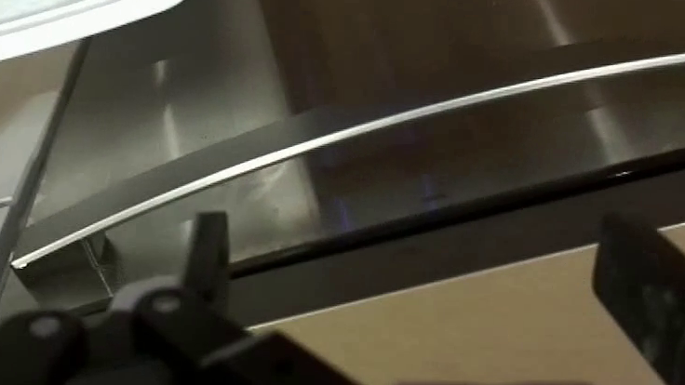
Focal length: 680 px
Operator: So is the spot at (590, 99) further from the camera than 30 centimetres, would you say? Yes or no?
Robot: yes
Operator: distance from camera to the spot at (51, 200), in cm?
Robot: about 50.1 centimetres
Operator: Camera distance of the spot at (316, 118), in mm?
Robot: about 433 millimetres
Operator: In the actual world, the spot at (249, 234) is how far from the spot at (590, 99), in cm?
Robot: about 24.2 centimetres
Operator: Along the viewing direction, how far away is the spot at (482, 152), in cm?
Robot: about 44.5 centimetres
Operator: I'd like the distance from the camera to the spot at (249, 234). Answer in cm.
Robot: about 42.6 centimetres
